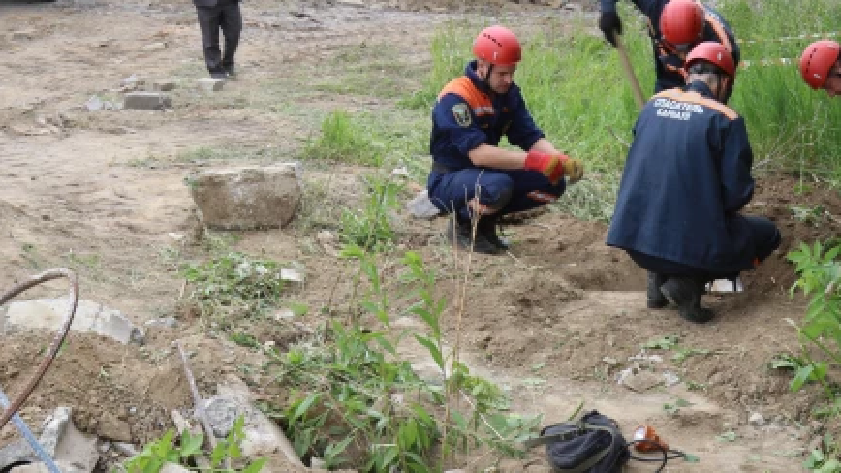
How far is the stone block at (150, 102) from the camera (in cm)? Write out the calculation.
Endpoints: (123, 100), (171, 101)
Actual size ≈ 39.2 cm
Apparent size = √((171 - 123)² + (101 - 100)²) = 48 px
Focal length ≈ 1350 px
Distance = focal length · actual size / apparent size = 1350 · 39.2 / 48 = 1102.5 cm
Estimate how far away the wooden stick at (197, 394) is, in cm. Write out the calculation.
Endpoints: (175, 340), (213, 448)
Actual size ≈ 39.8 cm
Apparent size = √((213 - 175)² + (448 - 340)²) = 114 px
Distance = focal length · actual size / apparent size = 1350 · 39.8 / 114 = 471.3 cm
